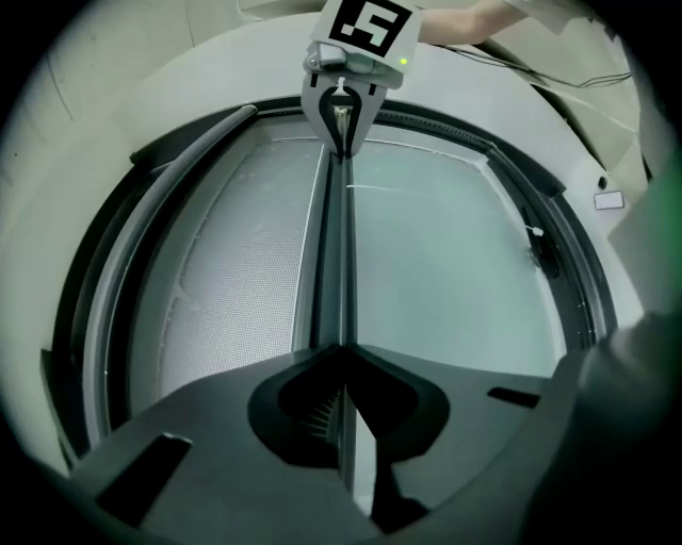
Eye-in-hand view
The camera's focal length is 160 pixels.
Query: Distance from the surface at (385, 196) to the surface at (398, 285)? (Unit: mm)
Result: 170 mm
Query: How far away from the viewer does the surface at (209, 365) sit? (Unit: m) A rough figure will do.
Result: 0.15 m
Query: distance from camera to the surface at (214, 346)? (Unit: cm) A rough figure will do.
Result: 16 cm
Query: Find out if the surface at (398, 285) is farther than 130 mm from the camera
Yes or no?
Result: yes
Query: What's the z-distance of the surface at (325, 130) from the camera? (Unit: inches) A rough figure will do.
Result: 6 in
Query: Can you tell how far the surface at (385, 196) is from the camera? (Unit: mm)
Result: 274 mm
